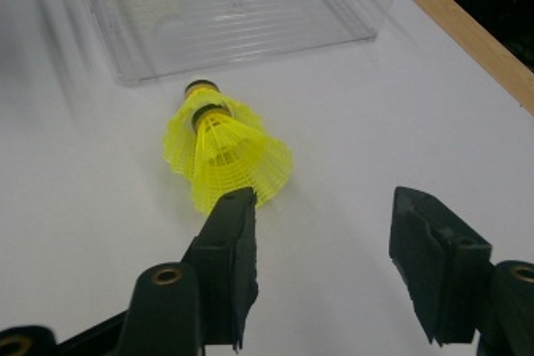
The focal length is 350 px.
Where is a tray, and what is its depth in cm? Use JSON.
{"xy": [228, 31], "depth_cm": 32.0}
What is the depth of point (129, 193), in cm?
22.3
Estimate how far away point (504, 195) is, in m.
0.284
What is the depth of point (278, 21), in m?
0.341
